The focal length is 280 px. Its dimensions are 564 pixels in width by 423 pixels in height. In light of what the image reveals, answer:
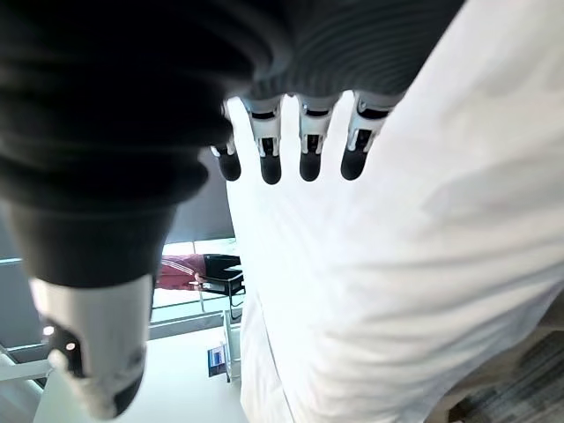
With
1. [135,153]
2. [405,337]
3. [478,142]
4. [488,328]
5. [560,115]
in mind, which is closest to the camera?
[135,153]

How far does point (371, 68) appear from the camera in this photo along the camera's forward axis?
0.078 metres

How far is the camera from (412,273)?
0.211 meters

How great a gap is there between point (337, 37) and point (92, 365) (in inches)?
4.06

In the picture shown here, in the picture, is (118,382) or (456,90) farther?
(456,90)

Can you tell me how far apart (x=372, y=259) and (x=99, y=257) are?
0.713ft

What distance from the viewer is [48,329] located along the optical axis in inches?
2.73

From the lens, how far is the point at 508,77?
13.9cm

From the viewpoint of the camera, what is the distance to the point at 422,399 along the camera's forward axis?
0.310 meters

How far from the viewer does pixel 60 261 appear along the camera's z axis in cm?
6.1

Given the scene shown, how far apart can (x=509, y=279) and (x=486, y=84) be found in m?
0.124

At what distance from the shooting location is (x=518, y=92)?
0.137m

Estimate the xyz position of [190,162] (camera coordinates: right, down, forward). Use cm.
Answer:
(-1.8, -1.5, 6.6)

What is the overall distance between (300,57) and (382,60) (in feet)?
0.074

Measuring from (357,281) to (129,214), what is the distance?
235 millimetres

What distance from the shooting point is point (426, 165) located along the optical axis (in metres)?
0.189

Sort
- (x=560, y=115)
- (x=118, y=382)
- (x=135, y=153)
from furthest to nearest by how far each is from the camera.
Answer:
(x=560, y=115), (x=118, y=382), (x=135, y=153)

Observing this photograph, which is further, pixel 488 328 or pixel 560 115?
pixel 488 328

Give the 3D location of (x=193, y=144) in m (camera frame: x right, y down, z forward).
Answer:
(-0.017, -0.018, 0.063)

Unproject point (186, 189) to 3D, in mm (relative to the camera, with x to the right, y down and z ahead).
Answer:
(-20, -9, 67)

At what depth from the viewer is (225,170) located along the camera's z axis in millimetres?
173

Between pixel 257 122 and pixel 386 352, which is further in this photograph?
pixel 386 352

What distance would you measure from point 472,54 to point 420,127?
4.7 cm
